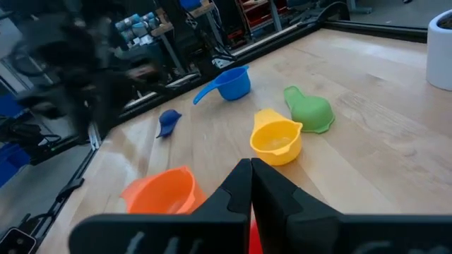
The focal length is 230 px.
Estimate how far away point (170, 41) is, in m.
2.593
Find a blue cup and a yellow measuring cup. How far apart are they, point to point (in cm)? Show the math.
Blue cup: at (233, 83), depth: about 48.8 cm
Yellow measuring cup: at (275, 140), depth: about 31.8 cm
Difference in the image plane: about 12.5 cm
Depth difference = 48.8 - 31.8 = 17.0 cm
Distance = sqrt(difference in the image plane^2 + depth difference^2) = sqrt(12.5^2 + 17.0^2) = 21.1 cm
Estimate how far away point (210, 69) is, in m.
0.684
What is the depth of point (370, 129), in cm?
28.2
